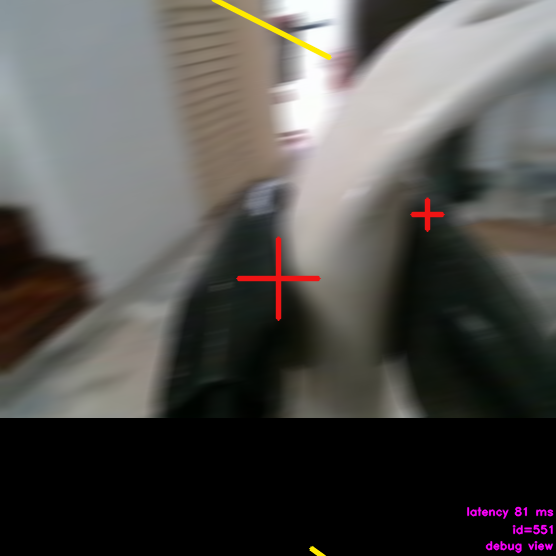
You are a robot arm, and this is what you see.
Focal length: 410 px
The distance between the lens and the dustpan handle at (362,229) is 5.8 centimeters.
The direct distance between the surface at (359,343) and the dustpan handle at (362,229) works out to 2.3 centimeters.
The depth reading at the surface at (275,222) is 7.3 centimeters.
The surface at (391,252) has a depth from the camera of 6.2 centimeters.
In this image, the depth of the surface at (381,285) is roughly 6.4 centimeters.
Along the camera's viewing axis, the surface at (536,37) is 7.3 centimeters out.
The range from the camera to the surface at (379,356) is 7.3 centimeters.
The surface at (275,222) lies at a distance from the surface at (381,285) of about 2.1 centimeters.
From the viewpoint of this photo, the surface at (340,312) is 6.5 centimeters away.
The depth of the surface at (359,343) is 7.0 centimeters.
